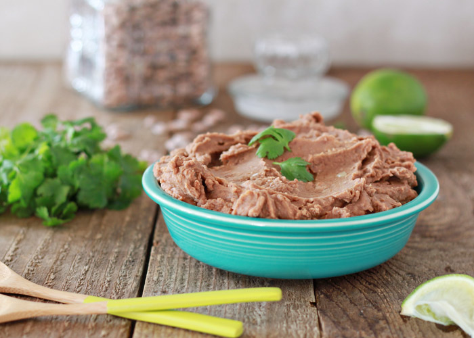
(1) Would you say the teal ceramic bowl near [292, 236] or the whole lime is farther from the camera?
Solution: The whole lime
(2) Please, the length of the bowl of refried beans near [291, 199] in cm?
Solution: Approx. 15cm
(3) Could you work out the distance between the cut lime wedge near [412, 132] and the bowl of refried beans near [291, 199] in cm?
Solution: Approx. 24cm
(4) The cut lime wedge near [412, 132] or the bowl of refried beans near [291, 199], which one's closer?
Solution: The bowl of refried beans
